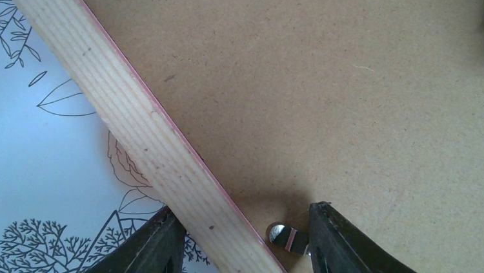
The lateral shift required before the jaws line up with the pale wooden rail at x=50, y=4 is 6.1 centimeters to the left.
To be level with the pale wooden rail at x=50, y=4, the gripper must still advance 1.9 centimeters.
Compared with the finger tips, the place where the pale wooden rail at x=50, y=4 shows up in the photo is higher.
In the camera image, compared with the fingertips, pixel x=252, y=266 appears lower.
